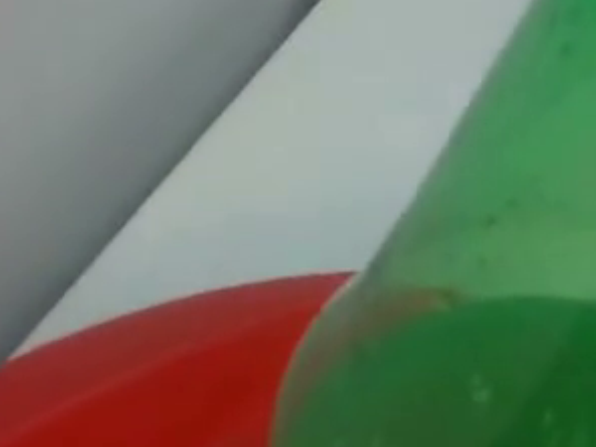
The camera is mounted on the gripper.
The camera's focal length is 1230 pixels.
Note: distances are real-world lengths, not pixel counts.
The Euclidean distance from point (349, 210) to point (403, 105) measures 6.3 centimetres.
From the lens, point (349, 210) is about 39.5 centimetres away.
The distance of point (3, 331) from point (93, 236) is about 5.3 centimetres.
Along the camera's viewing axis, point (345, 196) is 40.1 centimetres out.
